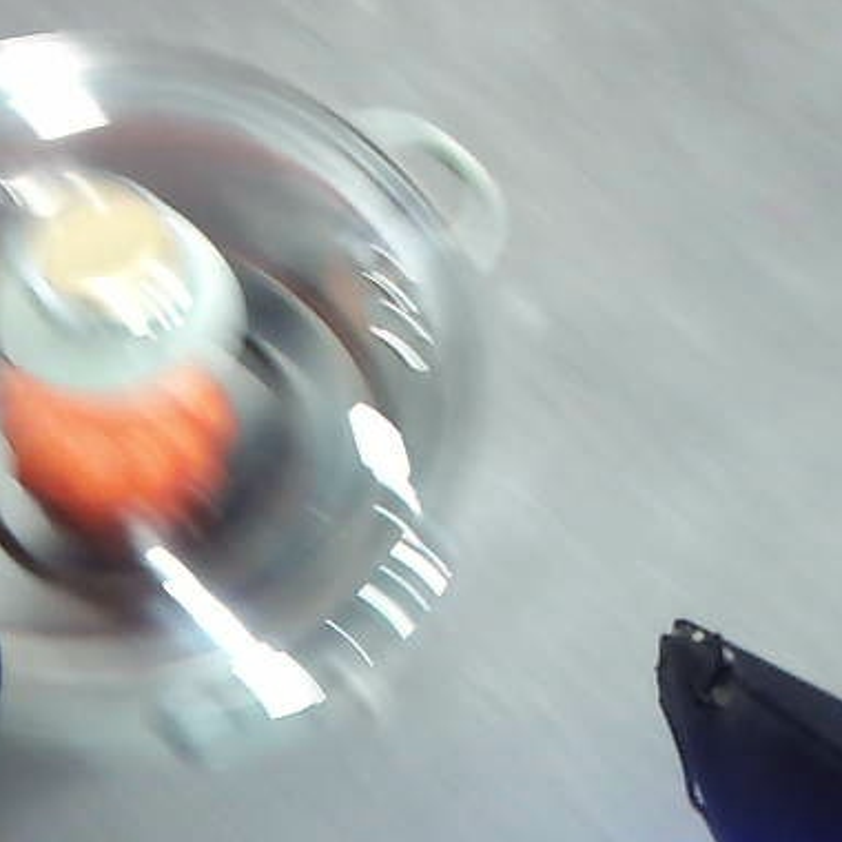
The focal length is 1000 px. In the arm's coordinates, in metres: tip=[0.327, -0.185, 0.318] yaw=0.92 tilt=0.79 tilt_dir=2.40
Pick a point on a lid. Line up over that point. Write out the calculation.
Lid: pixel (340, 364)
Going straight down, the gripper lands at: (266, 833)
Offset right in the picture ≈ 0.025 m
Offset up in the picture ≈ 0.182 m
Picture right, in the arm's axes = (cos(yaw), sin(yaw)) = (cos(0.92), sin(0.92)) = (0.606, 0.796)
Picture up, in the arm's axes = (-sin(yaw), cos(yaw)) = (-0.796, 0.606)
Move = offset right × picture right + offset up × picture up = 0.025 × (0.606, 0.796) + 0.182 × (-0.796, 0.606) = (-0.130, 0.130) m
Goal = tip + move = (0.327, -0.185) + (-0.130, 0.130) = (0.197, -0.055) m
Length of the move = √((-0.130)² + 0.130²) = 0.184 m
Lined up before the move (within 0.02 m)? 0.184 ≥ 0.02, so no
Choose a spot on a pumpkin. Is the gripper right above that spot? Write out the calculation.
Pumpkin: pixel (111, 444)
Going straight down, the gripper lands at: (266, 833)
Offset right in the picture ≈ -0.058 m
Offset up in the picture ≈ 0.111 m
Picture right, in the arm's axes = (cos(yaw), sin(yaw)) = (cos(0.92), sin(0.92)) = (0.606, 0.796)
Picture up, in the arm's axes = (-sin(yaw), cos(yaw)) = (-0.796, 0.606)
Move = offset right × picture right + offset up × picture up = -0.058 × (0.606, 0.796) + 0.111 × (-0.796, 0.606) = (-0.124, 0.021) m
Goal = tip + move = (0.327, -0.185) + (-0.124, 0.021) = (0.203, -0.164) m
Length of the move = √((-0.124)² + 0.021²) = 0.126 m
Lined up (within 0.02 m)? 0.126 ≥ 0.02, so no
